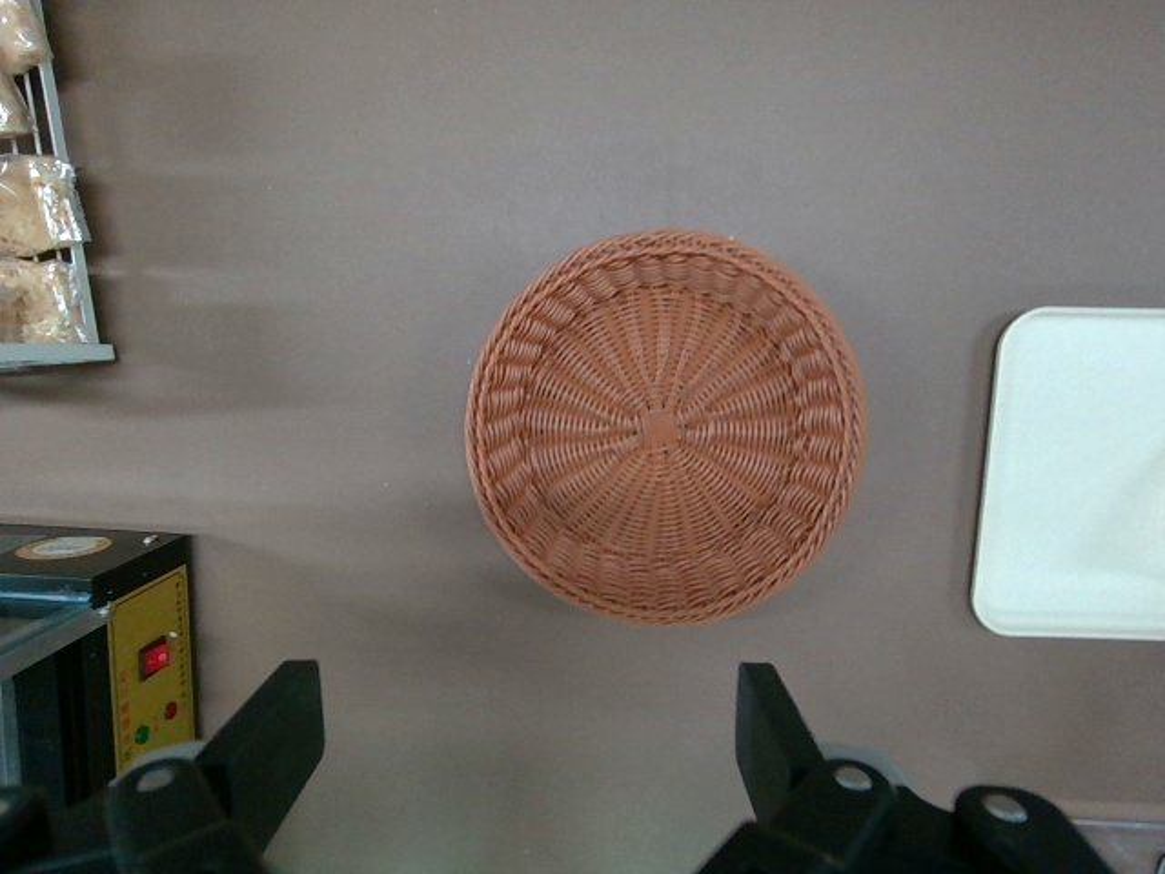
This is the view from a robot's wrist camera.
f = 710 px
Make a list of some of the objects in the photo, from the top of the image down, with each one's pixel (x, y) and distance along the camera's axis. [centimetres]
1. gray wire rack: [39, 88], 54.7 cm
2. plastic-wrapped bread: [39, 301], 53.8 cm
3. brown wicker basket: [667, 426], 56.0 cm
4. white plastic tray: [1071, 543], 57.0 cm
5. black and yellow machine: [97, 656], 49.5 cm

